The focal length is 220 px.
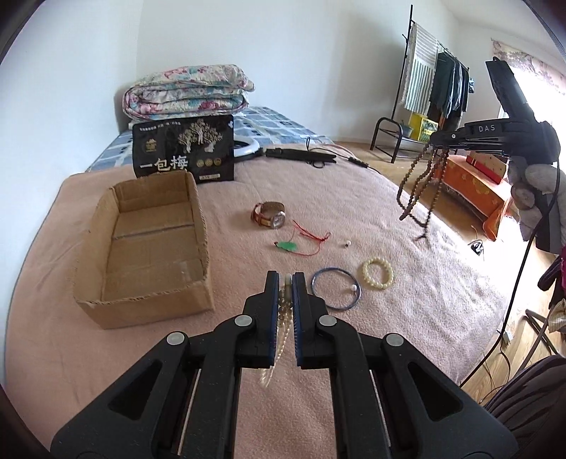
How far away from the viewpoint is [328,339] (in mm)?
72

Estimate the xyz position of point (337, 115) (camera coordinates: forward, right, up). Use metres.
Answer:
(1.897, 0.522, 1.046)

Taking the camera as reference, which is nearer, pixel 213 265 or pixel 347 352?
pixel 347 352

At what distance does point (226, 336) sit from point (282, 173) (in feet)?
1.66

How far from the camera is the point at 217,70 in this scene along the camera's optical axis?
0.92 metres

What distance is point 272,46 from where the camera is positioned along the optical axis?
50.74 inches

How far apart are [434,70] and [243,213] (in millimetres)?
2499

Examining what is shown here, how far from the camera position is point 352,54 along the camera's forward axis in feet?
4.95

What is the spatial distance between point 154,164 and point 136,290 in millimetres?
294

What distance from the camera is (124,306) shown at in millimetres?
163

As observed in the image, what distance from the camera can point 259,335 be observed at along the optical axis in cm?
7.5

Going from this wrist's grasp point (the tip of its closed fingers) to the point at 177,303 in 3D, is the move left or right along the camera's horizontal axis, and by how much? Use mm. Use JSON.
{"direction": "left", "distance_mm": 108}

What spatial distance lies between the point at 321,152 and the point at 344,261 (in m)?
0.48

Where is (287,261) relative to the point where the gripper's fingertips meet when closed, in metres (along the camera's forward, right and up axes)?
(0.182, 0.006, -0.020)

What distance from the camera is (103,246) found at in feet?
0.82

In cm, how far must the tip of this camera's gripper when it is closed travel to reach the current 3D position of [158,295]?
12.8

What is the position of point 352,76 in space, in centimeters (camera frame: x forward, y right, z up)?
(166.3, 65.6, 139.5)

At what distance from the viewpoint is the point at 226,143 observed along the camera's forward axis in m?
0.45

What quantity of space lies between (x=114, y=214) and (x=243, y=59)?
1.56 meters

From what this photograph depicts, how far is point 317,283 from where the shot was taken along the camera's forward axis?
0.940 feet

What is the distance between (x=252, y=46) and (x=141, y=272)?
5.634 ft

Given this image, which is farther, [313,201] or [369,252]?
[313,201]

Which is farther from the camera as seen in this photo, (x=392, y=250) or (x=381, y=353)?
(x=392, y=250)

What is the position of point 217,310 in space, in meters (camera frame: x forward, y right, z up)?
(0.236, -0.079, -0.104)

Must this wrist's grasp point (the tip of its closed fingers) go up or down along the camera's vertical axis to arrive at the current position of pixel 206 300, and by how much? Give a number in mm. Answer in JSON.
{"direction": "down", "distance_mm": 47}

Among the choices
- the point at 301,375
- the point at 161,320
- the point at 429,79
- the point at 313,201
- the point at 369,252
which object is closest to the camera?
the point at 301,375

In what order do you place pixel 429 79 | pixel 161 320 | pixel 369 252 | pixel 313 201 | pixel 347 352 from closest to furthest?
pixel 347 352 < pixel 161 320 < pixel 369 252 < pixel 313 201 < pixel 429 79
